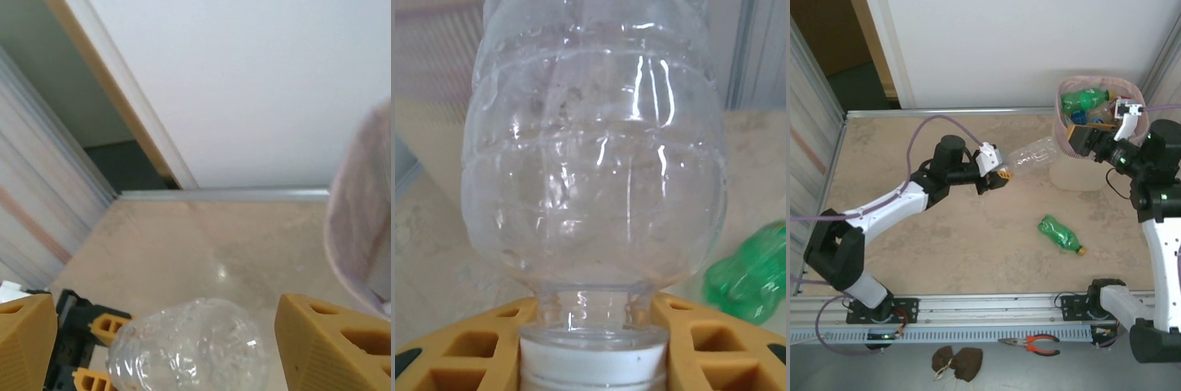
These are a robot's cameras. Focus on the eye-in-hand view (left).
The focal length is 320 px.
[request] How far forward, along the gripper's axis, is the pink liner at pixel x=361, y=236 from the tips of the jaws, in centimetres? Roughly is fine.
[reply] around 16 cm
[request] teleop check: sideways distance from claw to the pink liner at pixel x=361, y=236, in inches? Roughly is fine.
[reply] 7 in to the right
